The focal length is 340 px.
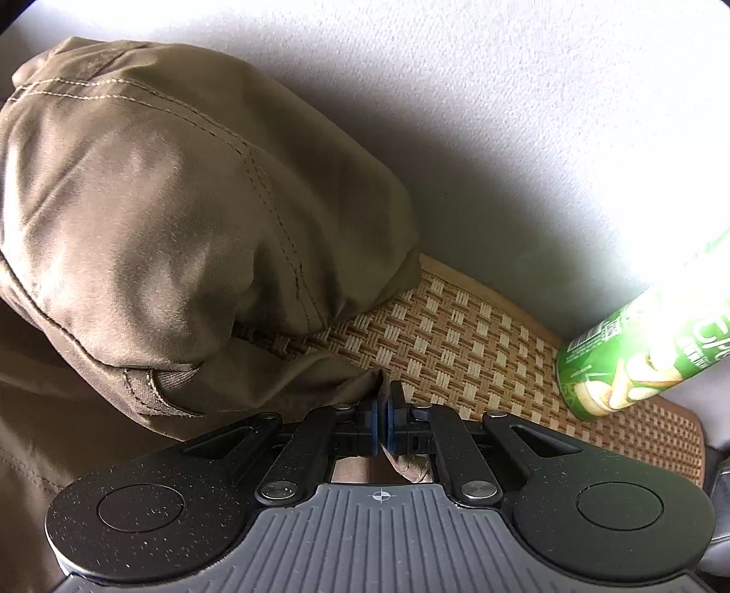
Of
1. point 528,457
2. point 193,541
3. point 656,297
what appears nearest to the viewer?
point 193,541

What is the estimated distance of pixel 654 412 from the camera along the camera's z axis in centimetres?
27.1

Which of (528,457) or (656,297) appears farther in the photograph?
(656,297)

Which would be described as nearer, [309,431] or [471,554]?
[471,554]

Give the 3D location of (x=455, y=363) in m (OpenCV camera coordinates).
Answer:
(0.057, 0.038, 0.232)

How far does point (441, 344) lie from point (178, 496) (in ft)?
0.663

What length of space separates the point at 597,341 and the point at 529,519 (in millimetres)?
231

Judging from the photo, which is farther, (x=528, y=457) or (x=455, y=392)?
(x=455, y=392)

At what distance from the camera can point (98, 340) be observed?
3.24 inches

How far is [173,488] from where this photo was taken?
0.174 feet

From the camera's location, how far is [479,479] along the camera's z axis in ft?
0.203

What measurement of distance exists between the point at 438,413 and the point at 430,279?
15.9cm

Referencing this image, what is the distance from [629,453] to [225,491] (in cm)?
35.8

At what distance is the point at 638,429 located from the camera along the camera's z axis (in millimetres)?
258

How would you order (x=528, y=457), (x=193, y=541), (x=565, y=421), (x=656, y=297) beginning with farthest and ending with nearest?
(x=565, y=421) → (x=656, y=297) → (x=528, y=457) → (x=193, y=541)

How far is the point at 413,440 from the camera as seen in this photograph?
98 mm

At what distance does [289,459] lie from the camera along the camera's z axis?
71 mm

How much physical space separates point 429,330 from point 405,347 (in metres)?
0.022

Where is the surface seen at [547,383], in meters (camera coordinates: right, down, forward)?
(0.143, 0.060, 0.249)

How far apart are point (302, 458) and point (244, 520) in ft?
0.079

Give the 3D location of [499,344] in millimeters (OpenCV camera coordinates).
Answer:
(96, 26, 247)

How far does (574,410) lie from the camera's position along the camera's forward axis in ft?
0.790

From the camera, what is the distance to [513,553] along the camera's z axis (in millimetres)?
41
